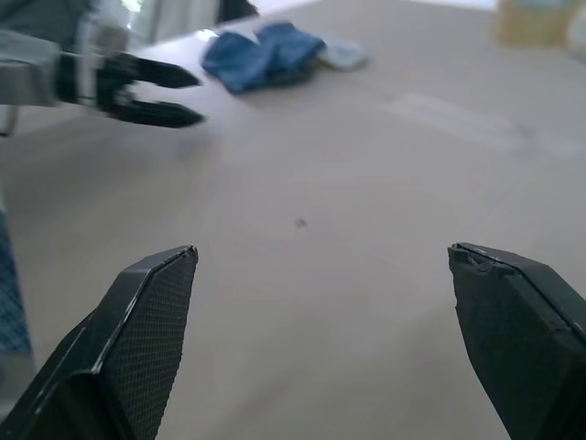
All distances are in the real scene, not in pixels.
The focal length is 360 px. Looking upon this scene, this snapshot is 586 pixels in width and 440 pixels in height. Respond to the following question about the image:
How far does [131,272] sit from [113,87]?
31.6 cm

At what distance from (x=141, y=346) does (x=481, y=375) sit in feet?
0.24

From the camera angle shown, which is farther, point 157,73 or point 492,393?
point 157,73

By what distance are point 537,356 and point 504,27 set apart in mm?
557

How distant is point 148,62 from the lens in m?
0.37

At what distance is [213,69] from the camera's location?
1.618 feet

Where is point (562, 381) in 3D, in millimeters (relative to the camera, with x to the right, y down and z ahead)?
(44, 26, 58)

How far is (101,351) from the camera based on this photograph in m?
0.06

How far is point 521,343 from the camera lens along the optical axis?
0.07 meters

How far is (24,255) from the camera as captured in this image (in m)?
0.26

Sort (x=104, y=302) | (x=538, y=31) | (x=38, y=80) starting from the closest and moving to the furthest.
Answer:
(x=104, y=302)
(x=38, y=80)
(x=538, y=31)

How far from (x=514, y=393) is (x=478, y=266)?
0.089ft

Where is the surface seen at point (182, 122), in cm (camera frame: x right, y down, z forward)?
(-10.6, -9.7, 35.7)

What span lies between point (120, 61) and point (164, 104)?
0.175 ft

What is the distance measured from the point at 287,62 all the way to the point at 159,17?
2.223ft

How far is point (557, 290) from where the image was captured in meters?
0.07

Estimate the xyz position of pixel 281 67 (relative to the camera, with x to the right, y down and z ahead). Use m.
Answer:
(-0.010, -0.192, 0.454)

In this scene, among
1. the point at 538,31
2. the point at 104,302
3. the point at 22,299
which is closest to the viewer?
the point at 104,302

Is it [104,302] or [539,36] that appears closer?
[104,302]

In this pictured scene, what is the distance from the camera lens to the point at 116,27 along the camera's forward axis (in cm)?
34.1

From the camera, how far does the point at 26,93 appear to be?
0.31 metres

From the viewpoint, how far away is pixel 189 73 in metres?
0.39

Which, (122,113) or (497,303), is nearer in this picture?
(497,303)
